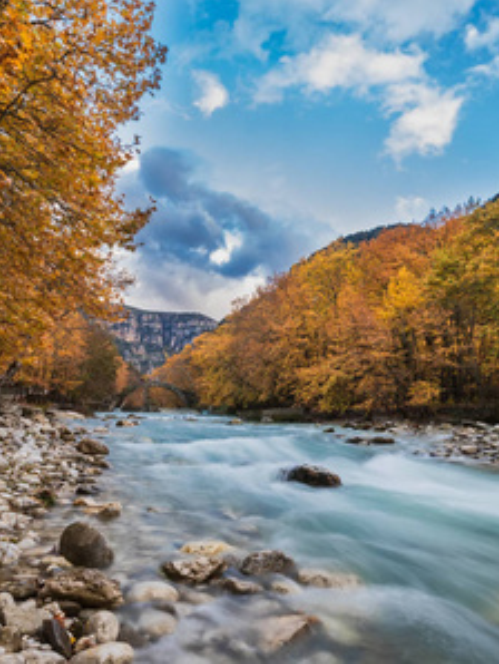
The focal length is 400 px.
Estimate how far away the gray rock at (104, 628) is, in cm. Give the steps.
Edge pixels: (84, 626), (120, 626)
True size: about 24.5 cm
Apparent size = 120 - 84 = 36 px
Distance from the camera = focal length * true size / apparent size = 400 * 24.5 / 36 = 272.2 cm
